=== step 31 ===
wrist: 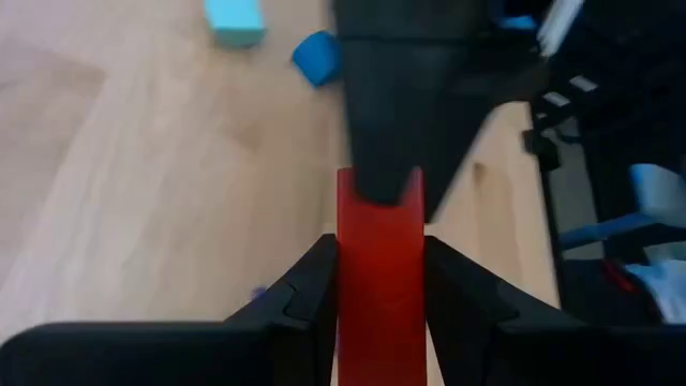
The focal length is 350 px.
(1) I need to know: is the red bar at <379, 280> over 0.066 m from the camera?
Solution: Yes
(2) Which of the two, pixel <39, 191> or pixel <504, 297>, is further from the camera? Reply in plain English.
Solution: Between pixel <504, 297> and pixel <39, 191>, the one that lies farther from the camera is pixel <39, 191>.
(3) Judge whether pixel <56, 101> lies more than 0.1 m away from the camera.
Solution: Yes
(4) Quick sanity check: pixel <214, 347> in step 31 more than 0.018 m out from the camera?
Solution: Yes
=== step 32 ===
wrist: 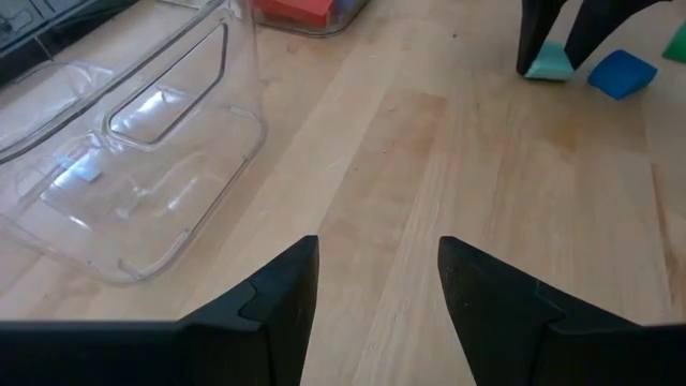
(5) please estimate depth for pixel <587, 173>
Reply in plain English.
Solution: The range from the camera to pixel <587, 173> is 0.225 m.
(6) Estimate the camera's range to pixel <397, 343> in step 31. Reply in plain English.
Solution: The estimated depth of pixel <397, 343> in step 31 from the camera is 0.091 m.
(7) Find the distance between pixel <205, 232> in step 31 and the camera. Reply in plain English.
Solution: The image puts pixel <205, 232> in step 31 at a depth of 0.193 m.
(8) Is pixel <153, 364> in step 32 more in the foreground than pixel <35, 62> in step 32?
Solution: Yes
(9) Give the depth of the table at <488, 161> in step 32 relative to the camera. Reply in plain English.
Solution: The distance from the camera to the table at <488, 161> in step 32 is 0.233 m.
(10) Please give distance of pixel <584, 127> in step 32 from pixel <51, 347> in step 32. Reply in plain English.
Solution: A straight line from pixel <584, 127> in step 32 to pixel <51, 347> in step 32 would be 0.303 m long.
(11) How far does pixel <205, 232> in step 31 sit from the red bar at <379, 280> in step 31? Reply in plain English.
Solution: Going straight from the red bar at <379, 280> in step 31 to pixel <205, 232> in step 31 covers 0.134 m.
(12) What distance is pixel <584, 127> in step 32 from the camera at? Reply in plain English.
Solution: By my estimate, pixel <584, 127> in step 32 is 0.250 m from the camera.
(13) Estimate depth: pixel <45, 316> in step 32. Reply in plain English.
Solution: The distance from the camera to pixel <45, 316> in step 32 is 0.177 m.
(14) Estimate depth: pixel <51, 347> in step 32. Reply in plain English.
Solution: The camera is separated from pixel <51, 347> in step 32 by 0.036 m.
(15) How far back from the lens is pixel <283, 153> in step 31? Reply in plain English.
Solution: Pixel <283, 153> in step 31 is at a depth of 0.232 m.
